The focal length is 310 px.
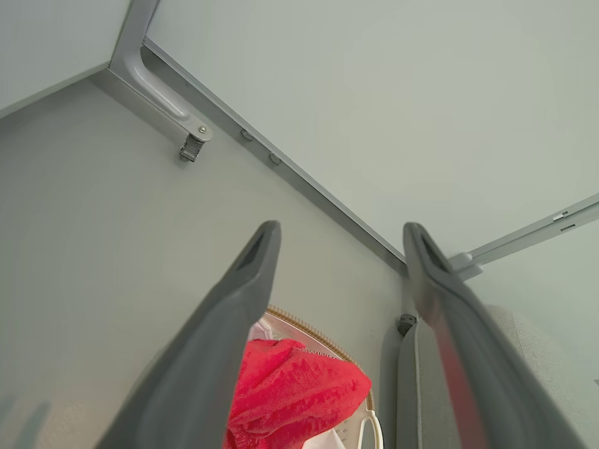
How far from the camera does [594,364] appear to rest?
107.7 centimetres

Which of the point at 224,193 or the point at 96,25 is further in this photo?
the point at 224,193

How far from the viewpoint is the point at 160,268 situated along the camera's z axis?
54.0cm

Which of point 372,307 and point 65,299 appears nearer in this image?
point 65,299

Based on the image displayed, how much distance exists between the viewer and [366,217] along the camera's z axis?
84.4 centimetres

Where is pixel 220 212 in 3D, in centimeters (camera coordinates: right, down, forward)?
(-16.4, -2.6, 66.7)

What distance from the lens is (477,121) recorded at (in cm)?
58.7

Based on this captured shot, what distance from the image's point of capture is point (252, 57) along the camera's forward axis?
620 millimetres

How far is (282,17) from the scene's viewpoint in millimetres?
554

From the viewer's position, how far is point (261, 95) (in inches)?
26.48

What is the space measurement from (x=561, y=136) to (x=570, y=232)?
12.03 inches

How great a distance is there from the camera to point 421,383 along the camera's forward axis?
0.62 meters

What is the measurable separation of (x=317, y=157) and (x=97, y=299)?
517 millimetres

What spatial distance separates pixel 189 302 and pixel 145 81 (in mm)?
409

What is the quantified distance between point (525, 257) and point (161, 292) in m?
0.91

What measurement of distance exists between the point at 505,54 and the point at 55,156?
30.76 inches

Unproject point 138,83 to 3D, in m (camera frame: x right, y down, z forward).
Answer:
(-0.293, -0.259, 0.575)

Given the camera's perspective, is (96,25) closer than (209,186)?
Yes

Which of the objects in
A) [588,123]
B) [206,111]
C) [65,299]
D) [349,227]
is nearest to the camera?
[65,299]

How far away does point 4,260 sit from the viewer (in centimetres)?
42.0

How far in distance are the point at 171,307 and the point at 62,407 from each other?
0.581 feet

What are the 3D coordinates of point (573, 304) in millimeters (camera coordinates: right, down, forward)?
(877, 259, 880)

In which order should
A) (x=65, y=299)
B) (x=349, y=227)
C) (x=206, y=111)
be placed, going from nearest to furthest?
(x=65, y=299), (x=206, y=111), (x=349, y=227)
